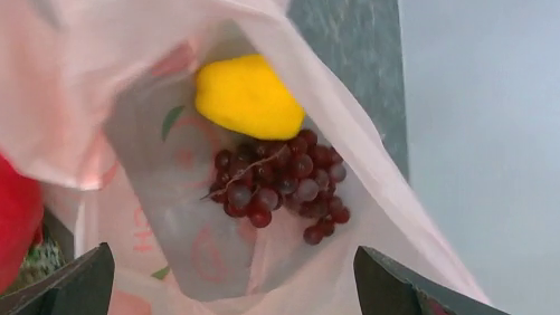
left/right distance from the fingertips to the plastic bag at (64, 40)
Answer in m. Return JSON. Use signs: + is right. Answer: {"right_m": -0.064}
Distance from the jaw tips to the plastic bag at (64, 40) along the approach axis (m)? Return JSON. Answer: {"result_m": 0.071}
